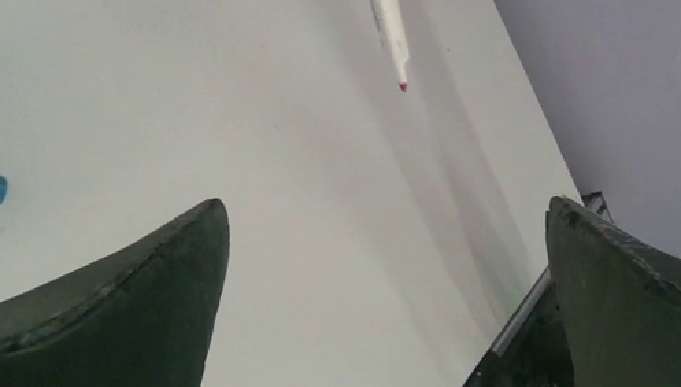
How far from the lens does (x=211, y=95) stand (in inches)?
14.10

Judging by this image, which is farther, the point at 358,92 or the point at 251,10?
the point at 358,92

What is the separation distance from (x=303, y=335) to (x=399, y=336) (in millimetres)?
86

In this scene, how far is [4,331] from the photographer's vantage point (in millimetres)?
76

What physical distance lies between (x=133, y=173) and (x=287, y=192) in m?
0.101

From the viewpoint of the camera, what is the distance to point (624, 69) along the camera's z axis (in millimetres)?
693

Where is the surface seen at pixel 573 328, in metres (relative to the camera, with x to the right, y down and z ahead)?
(0.050, 0.029, 0.125)

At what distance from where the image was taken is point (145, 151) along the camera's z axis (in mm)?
318

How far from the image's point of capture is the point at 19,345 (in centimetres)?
7.1

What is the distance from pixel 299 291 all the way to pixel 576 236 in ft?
0.856

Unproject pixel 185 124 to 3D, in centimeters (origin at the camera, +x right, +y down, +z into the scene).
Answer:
(-8.7, -4.0, 34.0)

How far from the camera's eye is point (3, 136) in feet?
0.891

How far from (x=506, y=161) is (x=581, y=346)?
505mm

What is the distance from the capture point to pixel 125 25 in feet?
1.078

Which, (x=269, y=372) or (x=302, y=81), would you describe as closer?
(x=269, y=372)

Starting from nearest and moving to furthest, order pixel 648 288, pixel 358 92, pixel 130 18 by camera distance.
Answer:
pixel 648 288 < pixel 130 18 < pixel 358 92

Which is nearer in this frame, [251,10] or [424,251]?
[251,10]

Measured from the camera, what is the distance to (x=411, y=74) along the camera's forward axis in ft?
1.732

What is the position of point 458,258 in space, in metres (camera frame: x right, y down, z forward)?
(0.100, 0.054, 0.494)

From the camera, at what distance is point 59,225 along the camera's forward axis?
279 millimetres

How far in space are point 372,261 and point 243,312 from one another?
0.113 meters

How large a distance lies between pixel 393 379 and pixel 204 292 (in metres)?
0.295

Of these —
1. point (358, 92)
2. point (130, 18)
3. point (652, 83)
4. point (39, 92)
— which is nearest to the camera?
point (39, 92)
